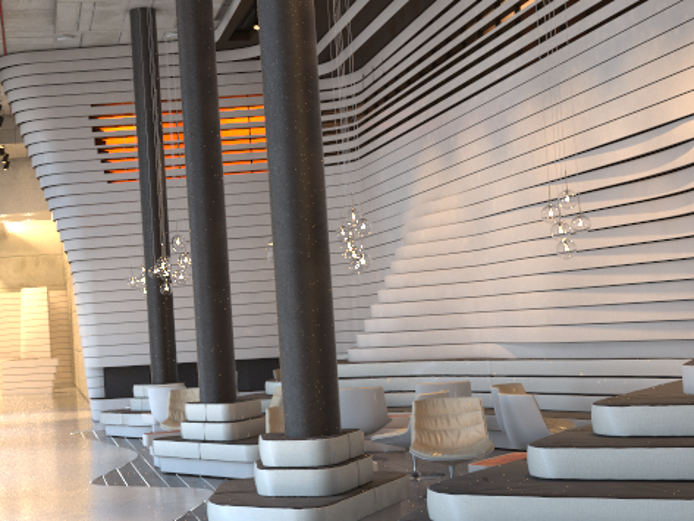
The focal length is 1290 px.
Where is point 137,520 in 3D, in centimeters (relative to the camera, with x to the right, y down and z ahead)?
(-162, 201, 985)

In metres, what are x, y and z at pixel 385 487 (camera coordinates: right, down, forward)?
(0.25, 1.52, 8.67)

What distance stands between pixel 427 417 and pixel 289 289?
107 inches

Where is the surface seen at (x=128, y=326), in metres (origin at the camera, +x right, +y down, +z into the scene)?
(-3.61, 1.09, 21.13)

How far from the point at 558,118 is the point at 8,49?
10870 millimetres

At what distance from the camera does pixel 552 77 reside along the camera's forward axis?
42.6 feet

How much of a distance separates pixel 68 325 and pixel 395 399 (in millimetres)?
25393

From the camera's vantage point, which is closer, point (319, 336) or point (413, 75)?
point (319, 336)

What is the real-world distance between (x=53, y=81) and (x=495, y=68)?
8.86 m

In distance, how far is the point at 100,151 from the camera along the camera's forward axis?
21.1 m

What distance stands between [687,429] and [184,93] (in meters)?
7.27

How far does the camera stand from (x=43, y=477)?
43.1 ft

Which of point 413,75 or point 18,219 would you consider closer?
point 413,75

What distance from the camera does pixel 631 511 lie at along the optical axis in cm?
617

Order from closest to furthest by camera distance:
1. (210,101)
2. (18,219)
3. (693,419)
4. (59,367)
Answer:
(693,419) → (210,101) → (18,219) → (59,367)

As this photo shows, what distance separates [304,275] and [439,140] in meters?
8.36

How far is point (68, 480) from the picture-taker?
41.9 feet

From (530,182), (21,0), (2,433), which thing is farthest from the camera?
(2,433)

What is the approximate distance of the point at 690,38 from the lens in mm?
10403

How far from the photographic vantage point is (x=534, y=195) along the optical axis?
536 inches

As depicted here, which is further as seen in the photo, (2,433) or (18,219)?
(18,219)

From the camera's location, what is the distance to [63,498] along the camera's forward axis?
11393 mm

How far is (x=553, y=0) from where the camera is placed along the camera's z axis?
507 inches
